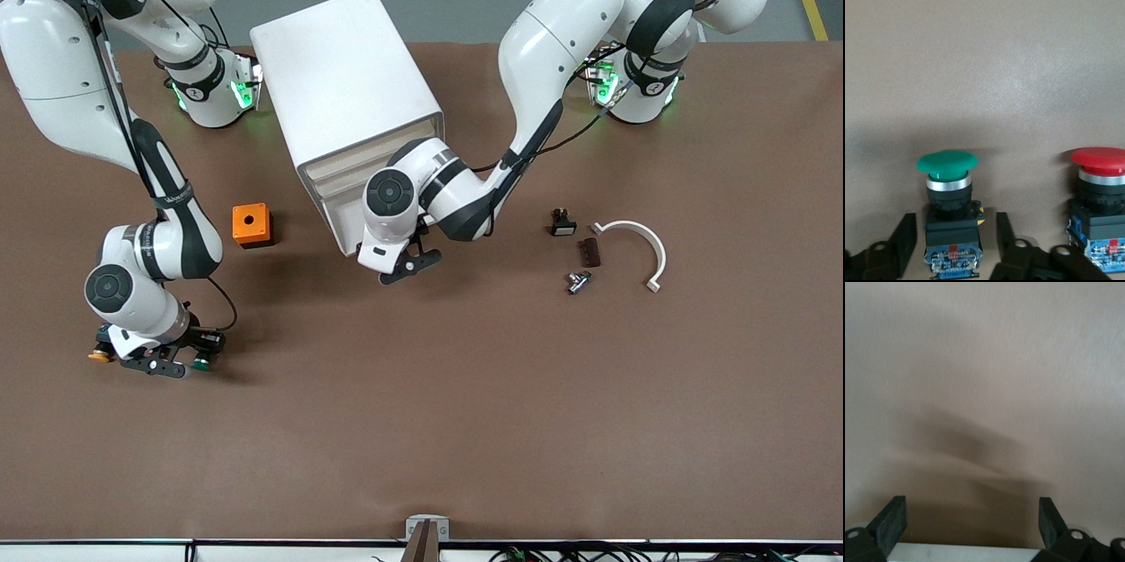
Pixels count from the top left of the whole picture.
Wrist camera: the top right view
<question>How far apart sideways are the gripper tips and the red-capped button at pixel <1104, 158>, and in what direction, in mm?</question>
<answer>92 mm to the right, approximately.</answer>
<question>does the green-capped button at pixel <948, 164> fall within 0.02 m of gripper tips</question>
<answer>no</answer>
